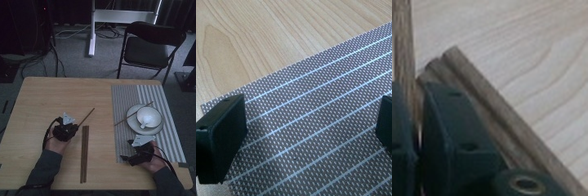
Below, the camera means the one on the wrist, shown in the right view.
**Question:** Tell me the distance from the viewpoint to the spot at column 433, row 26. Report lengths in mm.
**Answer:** ~181 mm.

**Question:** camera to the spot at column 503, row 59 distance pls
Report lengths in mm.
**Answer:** ~181 mm.

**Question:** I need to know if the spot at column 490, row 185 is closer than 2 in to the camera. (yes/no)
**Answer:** No.

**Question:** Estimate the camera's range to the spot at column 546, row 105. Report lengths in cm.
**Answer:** ~17.4 cm.

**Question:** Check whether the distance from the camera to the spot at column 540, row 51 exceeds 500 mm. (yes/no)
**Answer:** No.

